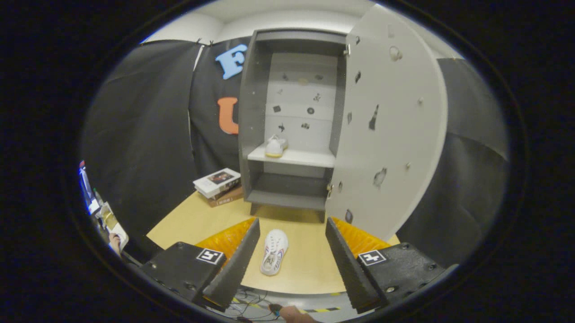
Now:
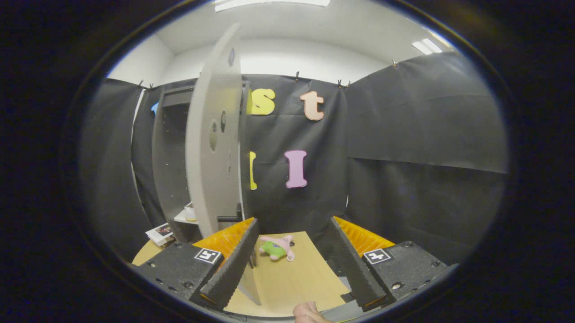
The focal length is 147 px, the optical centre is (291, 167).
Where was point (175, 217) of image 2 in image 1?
[249, 154]
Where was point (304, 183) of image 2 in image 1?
hidden
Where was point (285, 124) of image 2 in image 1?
hidden
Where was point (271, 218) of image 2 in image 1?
hidden
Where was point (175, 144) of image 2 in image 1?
[260, 76]
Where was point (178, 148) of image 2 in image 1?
[261, 81]
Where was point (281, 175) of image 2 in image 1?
hidden
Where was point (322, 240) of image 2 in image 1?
hidden
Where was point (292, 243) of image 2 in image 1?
hidden
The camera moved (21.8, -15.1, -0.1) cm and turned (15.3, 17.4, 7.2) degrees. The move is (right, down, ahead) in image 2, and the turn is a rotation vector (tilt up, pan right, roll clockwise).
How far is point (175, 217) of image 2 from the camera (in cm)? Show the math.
Match in image 1: (249, 154)
Lens distortion: too large to triangulate
Estimated depth ≈ 47.6 cm
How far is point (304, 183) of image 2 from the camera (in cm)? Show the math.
Match in image 1: hidden, so can't triangulate
Estimated depth ≈ 113.2 cm
